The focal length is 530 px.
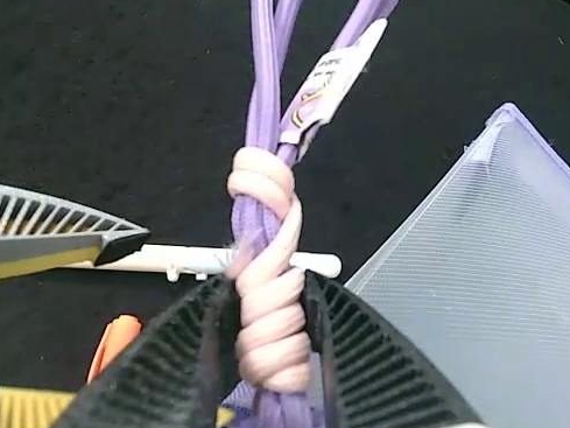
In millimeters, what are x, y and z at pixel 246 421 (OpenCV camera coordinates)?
(-8, 46, 119)

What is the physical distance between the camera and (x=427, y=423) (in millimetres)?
84

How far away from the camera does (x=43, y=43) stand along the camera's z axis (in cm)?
32.4

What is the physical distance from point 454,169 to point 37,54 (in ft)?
0.823

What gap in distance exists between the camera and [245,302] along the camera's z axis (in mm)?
121

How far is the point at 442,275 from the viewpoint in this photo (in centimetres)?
25.2

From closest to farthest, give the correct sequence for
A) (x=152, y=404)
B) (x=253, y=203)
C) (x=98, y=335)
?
(x=152, y=404), (x=253, y=203), (x=98, y=335)

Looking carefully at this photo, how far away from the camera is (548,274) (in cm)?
25.9

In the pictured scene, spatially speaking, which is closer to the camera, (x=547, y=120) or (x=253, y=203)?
(x=253, y=203)

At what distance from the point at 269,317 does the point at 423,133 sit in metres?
0.209

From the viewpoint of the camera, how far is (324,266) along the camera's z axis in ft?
0.818

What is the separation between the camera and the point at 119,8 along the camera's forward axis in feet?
1.123

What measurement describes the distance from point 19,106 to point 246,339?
24.4 cm

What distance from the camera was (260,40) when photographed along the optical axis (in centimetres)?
13.1

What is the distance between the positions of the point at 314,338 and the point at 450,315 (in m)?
0.147

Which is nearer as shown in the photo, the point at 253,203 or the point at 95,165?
the point at 253,203

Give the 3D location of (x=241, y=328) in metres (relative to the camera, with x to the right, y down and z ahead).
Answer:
(-0.010, 0.026, 0.122)

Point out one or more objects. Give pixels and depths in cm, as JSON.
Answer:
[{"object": "pink knot", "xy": [269, 306], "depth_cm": 11.9}]
